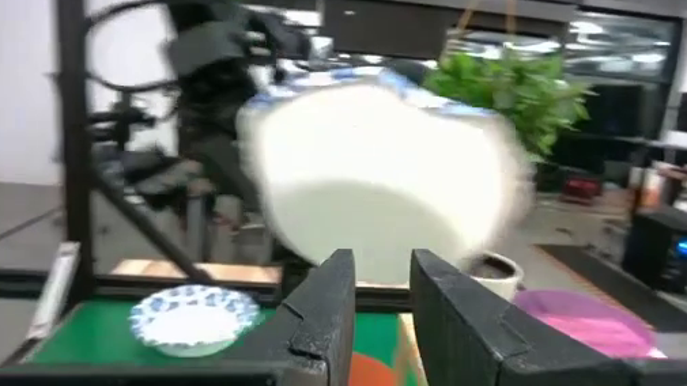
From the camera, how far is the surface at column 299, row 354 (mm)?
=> 60 millimeters
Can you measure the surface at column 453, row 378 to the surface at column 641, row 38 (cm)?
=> 450 centimeters
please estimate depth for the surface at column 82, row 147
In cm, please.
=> 72 centimeters
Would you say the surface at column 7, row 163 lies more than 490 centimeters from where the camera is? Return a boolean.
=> false
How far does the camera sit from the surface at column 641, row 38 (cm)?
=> 363 centimeters
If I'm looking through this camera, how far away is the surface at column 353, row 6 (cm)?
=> 340 centimeters
